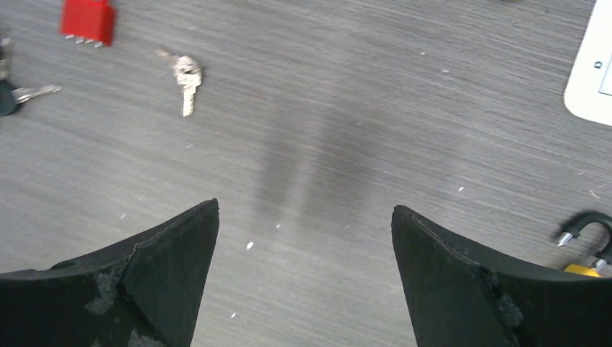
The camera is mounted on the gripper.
How far must you still advance to be level with the padlock near (589,217)? Answer in a sentence.
=> To be level with the padlock near (589,217), the gripper must still advance 4.1 cm.
Measure the sideways offset of the padlock near (589,217) from the jaws. Answer in a sentence.
=> The lateral move that lines the hand up with the padlock near (589,217) is 21.3 cm to the right.
